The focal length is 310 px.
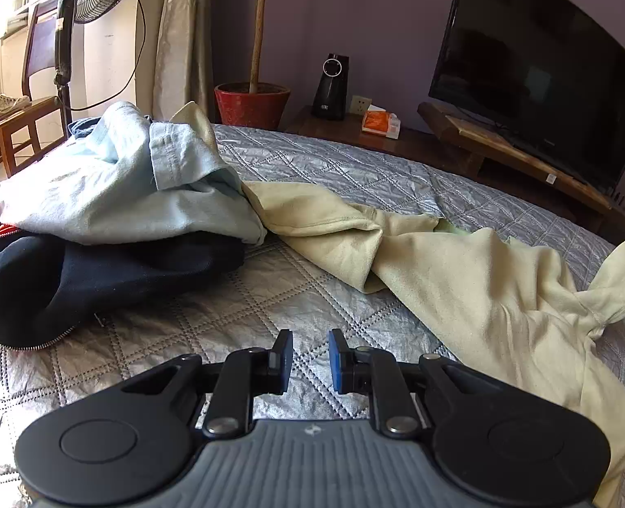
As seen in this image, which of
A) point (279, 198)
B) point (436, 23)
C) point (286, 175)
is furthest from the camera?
point (436, 23)

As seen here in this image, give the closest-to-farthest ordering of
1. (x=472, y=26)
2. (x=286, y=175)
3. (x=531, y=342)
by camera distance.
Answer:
(x=531, y=342) < (x=286, y=175) < (x=472, y=26)

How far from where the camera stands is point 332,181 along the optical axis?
369 millimetres

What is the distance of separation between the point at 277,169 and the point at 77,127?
28.3 cm

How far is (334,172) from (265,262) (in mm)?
196

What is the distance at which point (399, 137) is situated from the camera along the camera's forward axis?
1.02m

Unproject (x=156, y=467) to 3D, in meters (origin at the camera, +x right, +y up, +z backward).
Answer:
(-0.030, -0.040, -0.041)

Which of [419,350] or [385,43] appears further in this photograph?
[385,43]

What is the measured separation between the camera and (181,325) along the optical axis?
18.4 centimetres

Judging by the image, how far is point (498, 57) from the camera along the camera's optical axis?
730 millimetres

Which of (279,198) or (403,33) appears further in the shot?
(403,33)

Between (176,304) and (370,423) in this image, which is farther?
(176,304)

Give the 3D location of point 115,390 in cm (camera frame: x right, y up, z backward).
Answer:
(-5.2, -3.6, -6.2)

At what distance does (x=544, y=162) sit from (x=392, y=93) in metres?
0.69

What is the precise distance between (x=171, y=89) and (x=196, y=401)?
3.661 ft

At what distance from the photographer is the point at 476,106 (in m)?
0.87

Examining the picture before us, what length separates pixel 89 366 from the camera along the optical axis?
14.6 centimetres

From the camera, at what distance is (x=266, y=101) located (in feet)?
2.81

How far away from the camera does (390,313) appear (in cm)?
22.3

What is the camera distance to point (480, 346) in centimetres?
18.5

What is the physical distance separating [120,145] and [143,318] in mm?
162

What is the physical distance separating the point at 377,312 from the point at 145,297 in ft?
0.53

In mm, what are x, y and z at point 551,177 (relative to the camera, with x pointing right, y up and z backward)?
(863, 284, -819)
